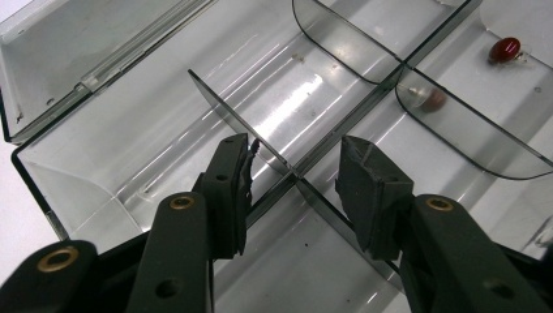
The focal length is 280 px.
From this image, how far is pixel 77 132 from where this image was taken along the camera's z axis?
141 millimetres

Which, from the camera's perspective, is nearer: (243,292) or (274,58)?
(243,292)

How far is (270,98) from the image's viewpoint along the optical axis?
135 mm

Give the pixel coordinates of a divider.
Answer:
(261, 148)

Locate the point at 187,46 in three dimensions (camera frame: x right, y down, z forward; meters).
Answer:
(-0.048, -0.059, 0.150)

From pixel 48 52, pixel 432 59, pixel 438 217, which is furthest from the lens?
pixel 48 52

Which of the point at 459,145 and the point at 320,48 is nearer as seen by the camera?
the point at 459,145

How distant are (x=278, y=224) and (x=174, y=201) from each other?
0.062 meters

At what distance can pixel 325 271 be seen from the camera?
0.108 meters

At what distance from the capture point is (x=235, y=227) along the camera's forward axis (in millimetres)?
68

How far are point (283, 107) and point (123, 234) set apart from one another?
3.47 inches

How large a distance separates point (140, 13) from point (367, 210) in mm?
167

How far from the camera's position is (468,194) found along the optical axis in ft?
0.369

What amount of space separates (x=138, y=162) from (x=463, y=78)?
0.155 meters

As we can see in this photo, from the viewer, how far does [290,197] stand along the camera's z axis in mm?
118

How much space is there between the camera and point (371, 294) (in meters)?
0.104

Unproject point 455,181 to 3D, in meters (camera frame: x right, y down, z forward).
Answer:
(0.073, 0.010, 0.114)

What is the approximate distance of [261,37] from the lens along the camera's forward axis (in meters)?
0.146
